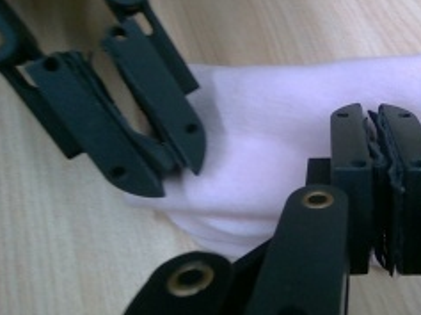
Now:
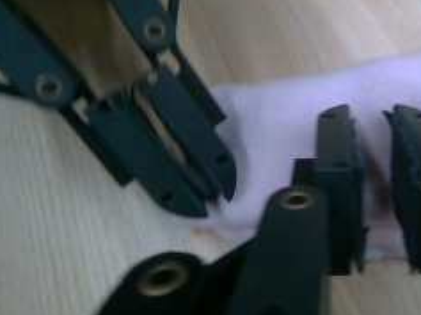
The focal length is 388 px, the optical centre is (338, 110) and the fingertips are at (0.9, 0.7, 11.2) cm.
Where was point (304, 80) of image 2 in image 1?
[286, 70]
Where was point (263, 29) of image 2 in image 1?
[242, 13]
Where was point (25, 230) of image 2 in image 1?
out of view
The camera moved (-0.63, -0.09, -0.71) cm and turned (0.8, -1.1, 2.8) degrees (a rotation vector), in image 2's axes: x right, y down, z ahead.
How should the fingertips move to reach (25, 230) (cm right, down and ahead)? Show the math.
Same point in image 1: out of view, so can't triangulate
Depth: about 12.4 cm
Right of the camera = (x - centre x) * depth / focal length = (25 - 338) * 12.4 / 388 = -10.0 cm
Down from the camera = (y - centre y) * depth / focal length = (230 - 110) * 12.4 / 388 = 3.8 cm
From the fingertips = (right, down, depth) - fingertips = (-10.0, 3.8, 12.4) - (0.9, 0.7, 11.2) = (-10.9, 3.1, 1.2) cm
Between the fingers? no
